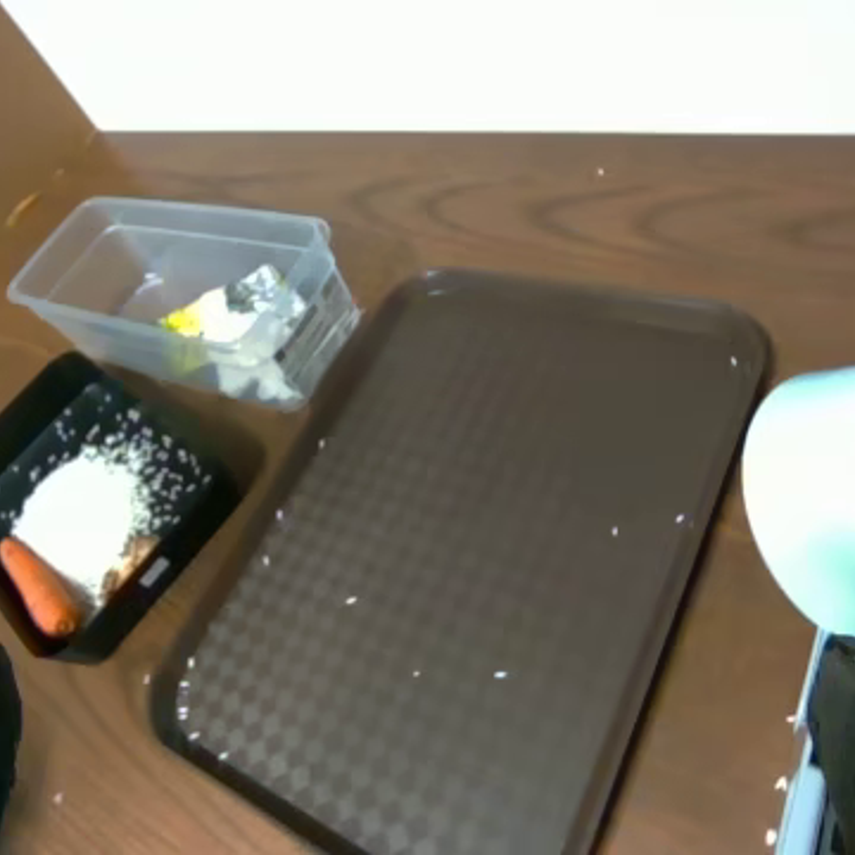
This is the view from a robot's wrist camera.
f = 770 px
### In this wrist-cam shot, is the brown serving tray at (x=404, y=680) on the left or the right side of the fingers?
left

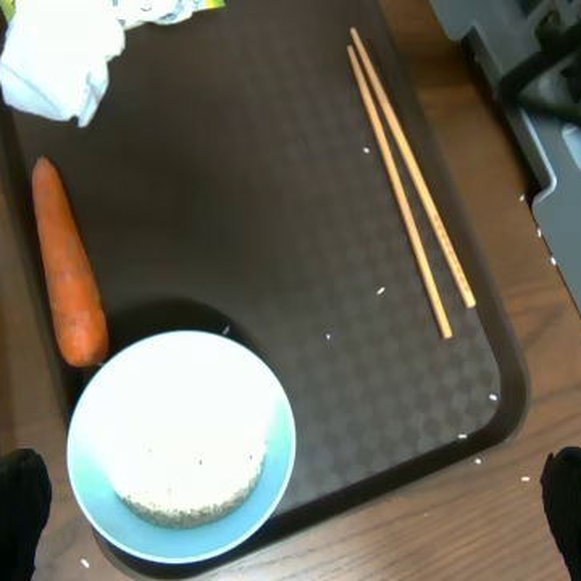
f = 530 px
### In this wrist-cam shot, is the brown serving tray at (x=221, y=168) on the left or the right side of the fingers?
left

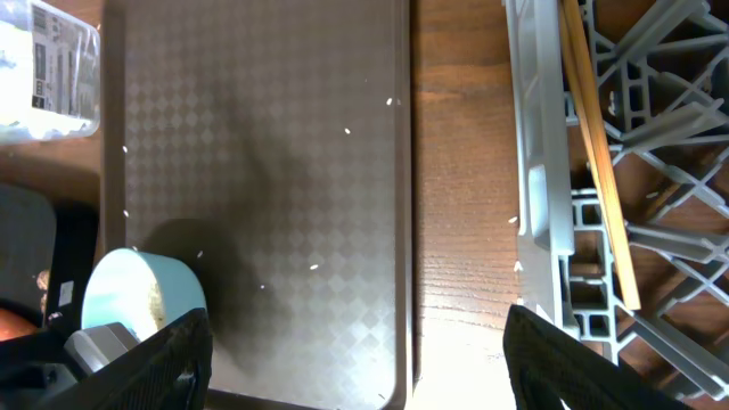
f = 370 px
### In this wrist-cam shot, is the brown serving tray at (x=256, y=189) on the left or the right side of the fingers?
left

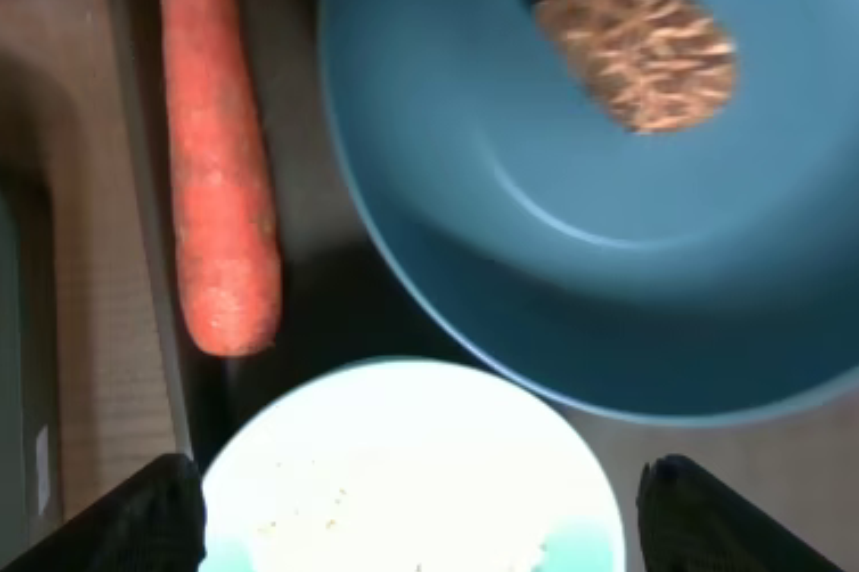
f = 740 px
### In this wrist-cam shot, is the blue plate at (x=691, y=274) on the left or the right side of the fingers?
right

